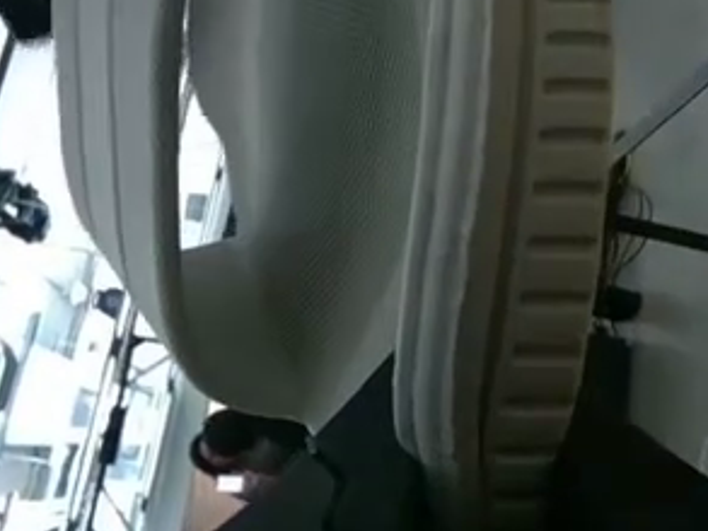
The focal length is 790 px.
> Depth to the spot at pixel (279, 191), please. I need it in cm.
13.5
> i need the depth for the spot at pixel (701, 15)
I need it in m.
2.534
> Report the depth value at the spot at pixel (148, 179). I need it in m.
0.114
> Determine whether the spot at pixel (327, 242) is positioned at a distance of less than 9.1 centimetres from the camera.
Nope
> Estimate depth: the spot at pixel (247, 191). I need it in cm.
14.1
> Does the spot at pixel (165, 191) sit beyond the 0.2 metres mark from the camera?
Nope
